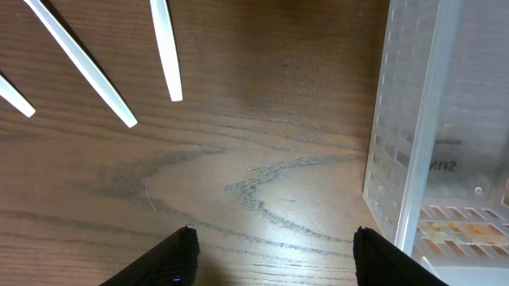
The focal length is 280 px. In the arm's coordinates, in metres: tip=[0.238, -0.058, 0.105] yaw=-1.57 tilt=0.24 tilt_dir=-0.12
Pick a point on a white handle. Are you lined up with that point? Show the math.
White handle: pixel (158, 3)
Where the gripper would land: (267, 154)
Gap right in the picture ≈ -0.072 m
Gap up in the picture ≈ 0.102 m
Picture right, in the arm's axes = (cos(yaw), sin(yaw)) = (cos(-1.57), sin(-1.57)) = (0.001, -1.000)
Picture up, in the arm's axes = (-sin(yaw), cos(yaw)) = (1.000, 0.001)
Move = gap right × picture right + gap up × picture up = -0.072 × (0.001, -1.000) + 0.102 × (1.000, 0.001) = (0.102, 0.072) m
Target = tip + move = (0.238, -0.058) + (0.102, 0.072) = (0.340, 0.014) m
Length of the move = √(0.102² + 0.072²) = 0.125 m
Lined up (within 0.02 m)? 0.125 ≥ 0.02, so no
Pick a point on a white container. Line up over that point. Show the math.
White container: pixel (456, 178)
Where the gripper would land: (267, 154)
Gap right in the picture ≈ 0.147 m
Gap up in the picture ≈ -0.018 m
Picture right, in the arm's axes = (cos(yaw), sin(yaw)) = (cos(-1.57), sin(-1.57)) = (0.001, -1.000)
Picture up, in the arm's axes = (-sin(yaw), cos(yaw)) = (1.000, 0.001)
Move = gap right × picture right + gap up × picture up = 0.147 × (0.001, -1.000) + (-0.018) × (1.000, 0.001) = (-0.018, -0.147) m
Target = tip + move = (0.238, -0.058) + (-0.018, -0.147) = (0.220, -0.205) m
Length of the move = √((-0.018)² + (-0.147)²) = 0.148 m
Already lined up (within 0.02 m)? 0.148 ≥ 0.02, so no
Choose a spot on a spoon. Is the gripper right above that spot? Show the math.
Spoon: pixel (112, 100)
Where the gripper would land: (267, 154)
Gap right in the picture ≈ -0.111 m
Gap up in the picture ≈ 0.038 m
Picture right, in the arm's axes = (cos(yaw), sin(yaw)) = (cos(-1.57), sin(-1.57)) = (0.001, -1.000)
Picture up, in the arm's axes = (-sin(yaw), cos(yaw)) = (1.000, 0.001)
Move = gap right × picture right + gap up × picture up = -0.111 × (0.001, -1.000) + 0.038 × (1.000, 0.001) = (0.038, 0.111) m
Target = tip + move = (0.238, -0.058) + (0.038, 0.111) = (0.276, 0.053) m
Length of the move = √(0.038² + 0.111²) = 0.117 m
Lined up (within 0.02 m)? 0.117 ≥ 0.02, so no
